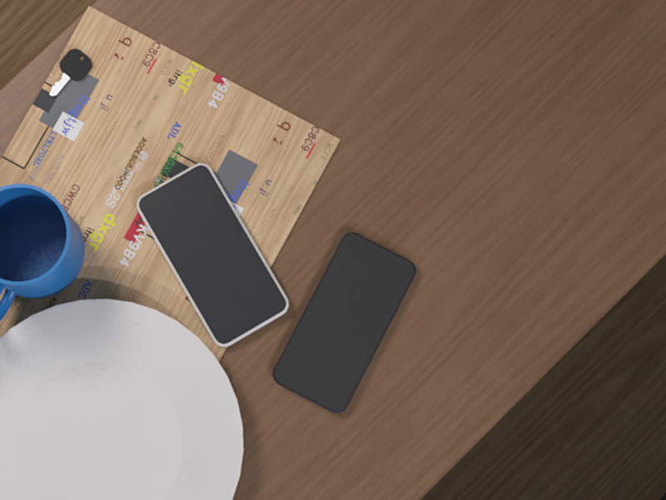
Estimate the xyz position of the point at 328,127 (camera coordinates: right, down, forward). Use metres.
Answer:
(-0.004, -0.109, 1.582)

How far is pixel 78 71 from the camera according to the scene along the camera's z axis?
5.184 ft

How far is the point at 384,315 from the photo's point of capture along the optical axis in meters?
1.551

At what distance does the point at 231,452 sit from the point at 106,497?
114 mm

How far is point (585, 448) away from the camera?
2.276 meters

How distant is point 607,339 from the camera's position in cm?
229.6

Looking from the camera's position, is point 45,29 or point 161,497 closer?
point 161,497

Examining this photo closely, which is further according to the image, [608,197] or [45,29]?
[45,29]

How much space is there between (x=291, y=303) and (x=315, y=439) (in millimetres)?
120

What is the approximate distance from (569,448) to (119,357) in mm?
892

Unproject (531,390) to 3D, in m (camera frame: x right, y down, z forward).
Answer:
(0.254, 0.179, 2.285)

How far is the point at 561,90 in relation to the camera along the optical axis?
5.215ft

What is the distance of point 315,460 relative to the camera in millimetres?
1542

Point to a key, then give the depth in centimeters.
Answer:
(72, 68), 158.0 centimeters

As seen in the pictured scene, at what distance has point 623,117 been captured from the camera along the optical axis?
62.49 inches

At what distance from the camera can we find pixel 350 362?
154.5 cm

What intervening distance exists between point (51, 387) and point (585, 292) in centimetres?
47.2
